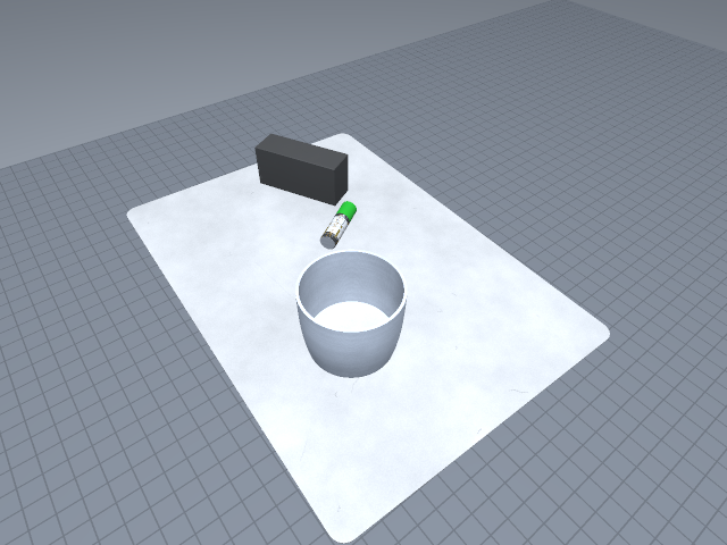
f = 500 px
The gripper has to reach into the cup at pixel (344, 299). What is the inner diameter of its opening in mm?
66
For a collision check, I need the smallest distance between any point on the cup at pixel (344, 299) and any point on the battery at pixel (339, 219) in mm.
60
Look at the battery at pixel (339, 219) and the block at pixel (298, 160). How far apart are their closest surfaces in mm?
10
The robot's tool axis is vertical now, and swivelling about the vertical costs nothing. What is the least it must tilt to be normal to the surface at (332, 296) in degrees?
83
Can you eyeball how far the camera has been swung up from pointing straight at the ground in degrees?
44
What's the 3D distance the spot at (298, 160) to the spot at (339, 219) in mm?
67
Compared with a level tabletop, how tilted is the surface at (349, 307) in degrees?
2
